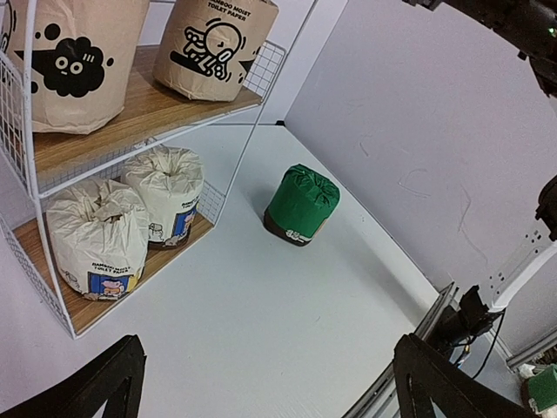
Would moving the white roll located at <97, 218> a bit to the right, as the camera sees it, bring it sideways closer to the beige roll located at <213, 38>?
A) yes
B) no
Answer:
A) yes
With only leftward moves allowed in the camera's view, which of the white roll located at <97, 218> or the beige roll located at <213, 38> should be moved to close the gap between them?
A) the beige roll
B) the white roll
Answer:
A) the beige roll
